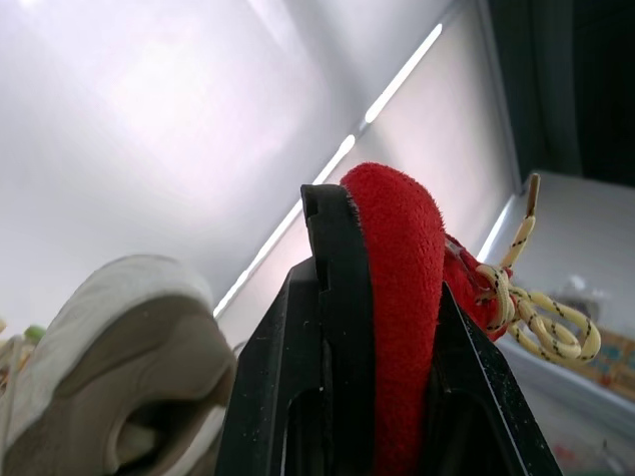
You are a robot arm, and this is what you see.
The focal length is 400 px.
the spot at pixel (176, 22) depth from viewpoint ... 82 cm
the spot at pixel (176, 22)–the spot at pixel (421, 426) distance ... 95 cm
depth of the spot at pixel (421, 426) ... 6 cm
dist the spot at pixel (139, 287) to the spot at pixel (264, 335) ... 19 cm
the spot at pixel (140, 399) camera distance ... 20 cm
